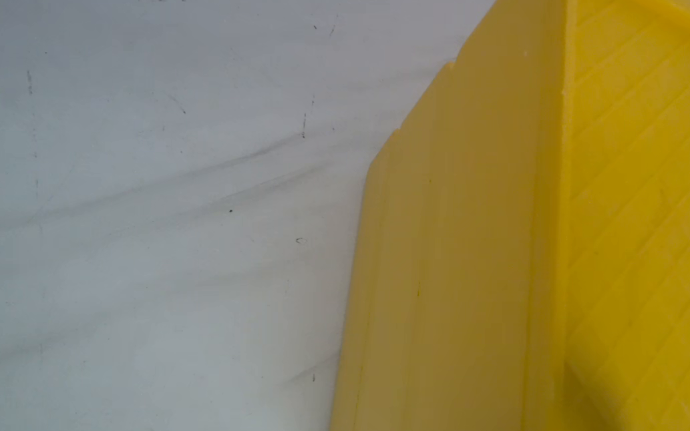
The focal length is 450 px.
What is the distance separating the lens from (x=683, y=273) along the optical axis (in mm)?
97

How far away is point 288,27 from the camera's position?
323mm

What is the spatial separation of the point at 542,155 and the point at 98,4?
0.290 metres

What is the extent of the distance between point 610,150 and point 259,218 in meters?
0.230

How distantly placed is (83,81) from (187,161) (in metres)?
0.063

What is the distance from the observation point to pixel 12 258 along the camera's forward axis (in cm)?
27.7

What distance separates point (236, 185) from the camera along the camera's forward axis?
30.0cm

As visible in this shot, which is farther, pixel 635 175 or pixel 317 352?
pixel 317 352

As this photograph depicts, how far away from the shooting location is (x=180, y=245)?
0.951 feet

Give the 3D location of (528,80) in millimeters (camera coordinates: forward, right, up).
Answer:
(111, 48, 34)

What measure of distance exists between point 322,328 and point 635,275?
0.221 metres

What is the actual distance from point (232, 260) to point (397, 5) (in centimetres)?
20.8

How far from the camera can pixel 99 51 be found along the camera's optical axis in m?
0.300

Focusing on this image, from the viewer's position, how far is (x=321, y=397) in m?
0.287

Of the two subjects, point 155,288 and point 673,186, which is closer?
point 673,186

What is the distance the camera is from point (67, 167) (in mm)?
288

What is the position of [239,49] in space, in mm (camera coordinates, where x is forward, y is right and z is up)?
(315, -61, 99)

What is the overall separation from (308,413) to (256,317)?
6.1 centimetres

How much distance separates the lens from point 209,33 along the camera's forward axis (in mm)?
313

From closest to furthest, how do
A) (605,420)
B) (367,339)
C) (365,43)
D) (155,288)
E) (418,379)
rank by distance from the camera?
(605,420)
(418,379)
(367,339)
(155,288)
(365,43)

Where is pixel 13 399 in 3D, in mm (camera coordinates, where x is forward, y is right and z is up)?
(267, -148, -81)

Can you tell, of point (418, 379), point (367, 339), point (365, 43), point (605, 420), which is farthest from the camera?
point (365, 43)

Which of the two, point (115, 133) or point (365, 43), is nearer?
point (115, 133)
